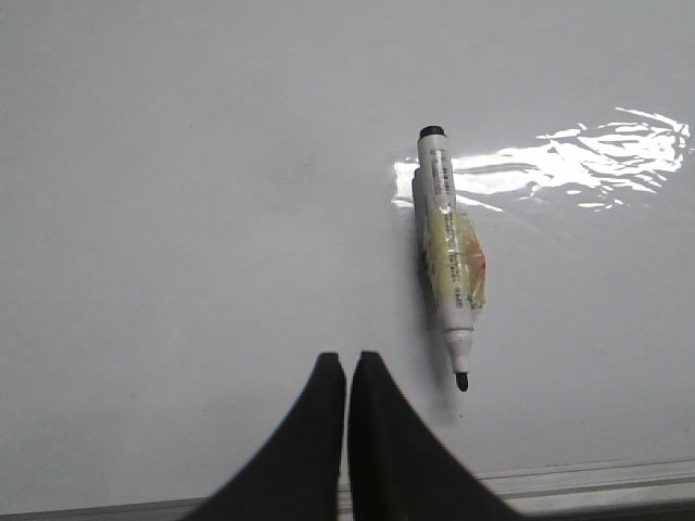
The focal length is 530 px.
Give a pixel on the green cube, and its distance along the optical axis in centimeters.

The camera can't see the green cube from here.

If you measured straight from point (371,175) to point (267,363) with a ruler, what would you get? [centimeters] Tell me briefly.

The vector from point (371,175) to point (267,363) has a length of 11.3 cm.

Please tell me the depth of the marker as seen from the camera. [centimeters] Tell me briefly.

The range from the camera to the marker is 24.3 cm.

